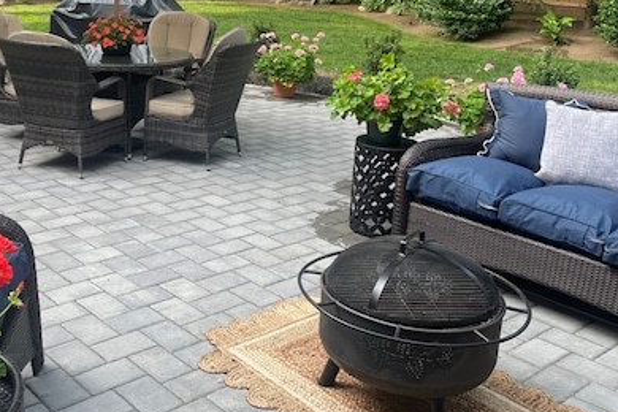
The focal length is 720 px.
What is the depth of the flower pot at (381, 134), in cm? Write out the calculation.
Endpoints: (366, 134), (400, 134)
True span ≈ 19.7 cm
Span in the image = 400 - 366 = 34 px
Distance = focal length × true span / span in the image = 720 × 19.7 / 34 = 417.2 cm
